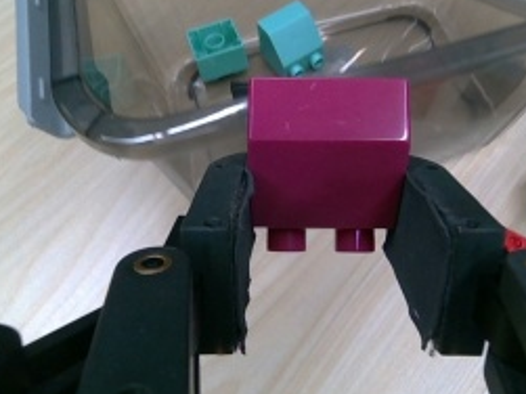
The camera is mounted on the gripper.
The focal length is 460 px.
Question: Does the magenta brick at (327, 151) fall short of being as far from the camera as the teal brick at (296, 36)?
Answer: yes

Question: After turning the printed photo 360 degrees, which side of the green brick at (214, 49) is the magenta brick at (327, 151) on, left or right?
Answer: right

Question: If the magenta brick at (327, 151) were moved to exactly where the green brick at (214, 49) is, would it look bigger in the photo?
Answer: no

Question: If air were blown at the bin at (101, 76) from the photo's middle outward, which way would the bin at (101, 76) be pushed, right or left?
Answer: left

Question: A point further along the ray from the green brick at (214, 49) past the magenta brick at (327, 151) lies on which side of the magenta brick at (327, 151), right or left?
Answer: right

